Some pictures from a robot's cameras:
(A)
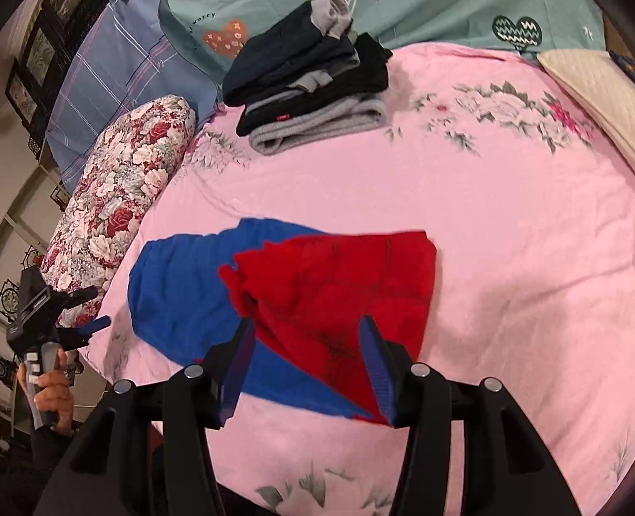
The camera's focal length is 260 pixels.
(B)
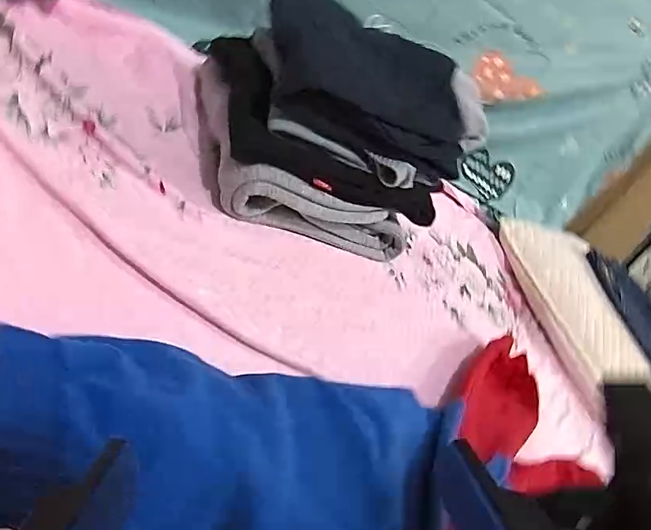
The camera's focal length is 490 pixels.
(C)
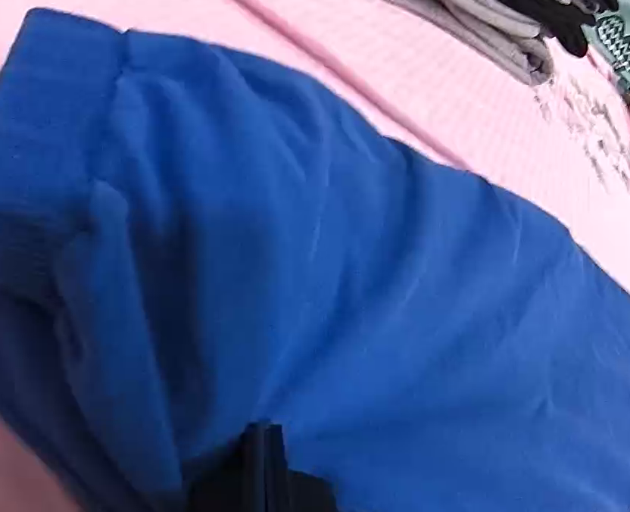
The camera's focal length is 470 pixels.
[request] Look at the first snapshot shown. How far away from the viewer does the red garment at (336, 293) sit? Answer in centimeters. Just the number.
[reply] 20.5
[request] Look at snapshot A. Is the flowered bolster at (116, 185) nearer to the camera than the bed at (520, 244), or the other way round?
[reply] bed
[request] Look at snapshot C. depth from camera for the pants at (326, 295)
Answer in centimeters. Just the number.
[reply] 12.4
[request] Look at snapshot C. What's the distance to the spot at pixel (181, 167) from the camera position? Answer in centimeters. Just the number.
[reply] 10.5
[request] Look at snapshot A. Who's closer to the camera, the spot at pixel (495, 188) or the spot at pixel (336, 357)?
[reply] spot at pixel (336, 357)
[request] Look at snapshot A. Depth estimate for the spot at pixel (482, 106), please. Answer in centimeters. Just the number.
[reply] 29.8
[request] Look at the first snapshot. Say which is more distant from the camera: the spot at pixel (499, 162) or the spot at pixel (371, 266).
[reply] spot at pixel (499, 162)
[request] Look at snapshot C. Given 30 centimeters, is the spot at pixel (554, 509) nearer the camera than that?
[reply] yes
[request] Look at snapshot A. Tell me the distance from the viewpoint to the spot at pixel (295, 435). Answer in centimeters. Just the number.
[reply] 16.4
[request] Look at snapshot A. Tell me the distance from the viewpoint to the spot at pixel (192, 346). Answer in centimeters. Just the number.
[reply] 24.5
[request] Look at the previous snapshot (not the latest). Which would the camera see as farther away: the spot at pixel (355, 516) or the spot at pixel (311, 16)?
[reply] spot at pixel (311, 16)
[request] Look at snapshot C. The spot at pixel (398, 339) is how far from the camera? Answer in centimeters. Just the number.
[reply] 13.7
